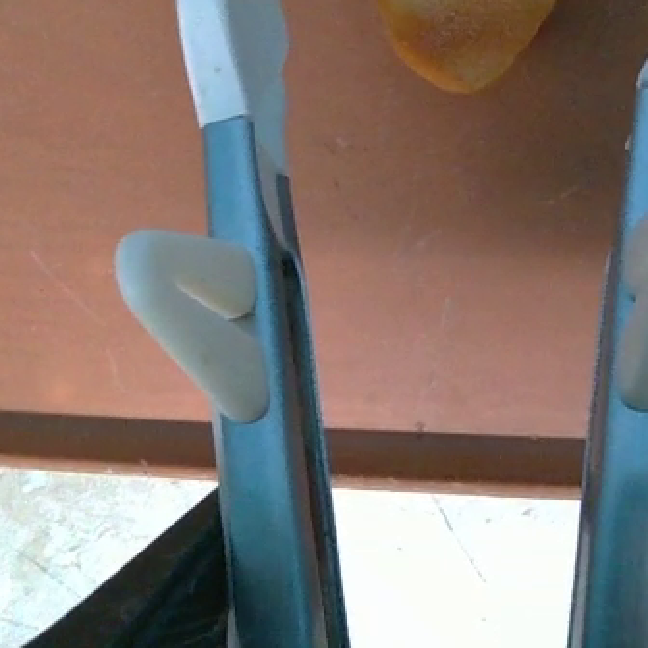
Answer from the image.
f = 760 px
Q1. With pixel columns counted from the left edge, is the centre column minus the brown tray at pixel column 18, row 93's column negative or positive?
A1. Positive.

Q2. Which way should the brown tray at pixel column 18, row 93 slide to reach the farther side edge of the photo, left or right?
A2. Right.

